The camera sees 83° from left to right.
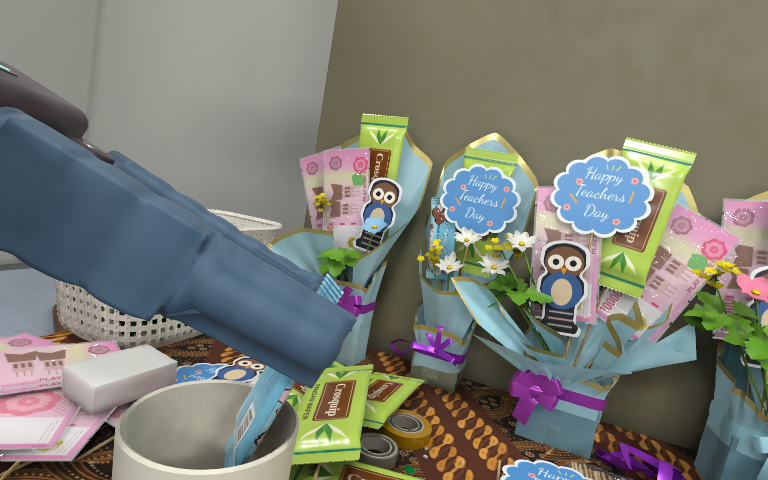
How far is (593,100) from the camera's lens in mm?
527

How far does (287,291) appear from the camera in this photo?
0.581 ft

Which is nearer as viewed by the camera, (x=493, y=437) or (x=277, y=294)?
(x=277, y=294)

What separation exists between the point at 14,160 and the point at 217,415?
0.538 ft

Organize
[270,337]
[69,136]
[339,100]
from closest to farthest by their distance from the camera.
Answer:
[270,337]
[69,136]
[339,100]

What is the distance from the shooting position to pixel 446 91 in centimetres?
59.3

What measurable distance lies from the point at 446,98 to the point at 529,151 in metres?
0.134

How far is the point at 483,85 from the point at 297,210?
979 millimetres

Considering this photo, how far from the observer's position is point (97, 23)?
1763 millimetres

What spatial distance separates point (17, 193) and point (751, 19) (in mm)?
650

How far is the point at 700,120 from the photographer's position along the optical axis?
0.488 metres

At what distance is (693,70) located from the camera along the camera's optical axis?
48.9 centimetres

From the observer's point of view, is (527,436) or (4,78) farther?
(527,436)

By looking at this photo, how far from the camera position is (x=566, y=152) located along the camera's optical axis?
1.773ft

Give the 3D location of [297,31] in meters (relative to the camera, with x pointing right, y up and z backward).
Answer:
(-0.285, 0.687, -1.427)

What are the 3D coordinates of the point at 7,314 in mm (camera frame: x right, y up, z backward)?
(-1026, -203, -1181)

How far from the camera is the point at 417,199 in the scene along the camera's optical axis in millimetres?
581

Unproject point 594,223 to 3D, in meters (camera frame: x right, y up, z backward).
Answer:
(0.219, 0.017, -0.452)

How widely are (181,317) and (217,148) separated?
1540 mm

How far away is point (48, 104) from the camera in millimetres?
174

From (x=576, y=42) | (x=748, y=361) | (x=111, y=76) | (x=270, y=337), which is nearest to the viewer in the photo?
(x=270, y=337)

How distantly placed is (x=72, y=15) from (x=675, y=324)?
7.096ft

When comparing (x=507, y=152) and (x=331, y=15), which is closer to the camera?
(x=507, y=152)
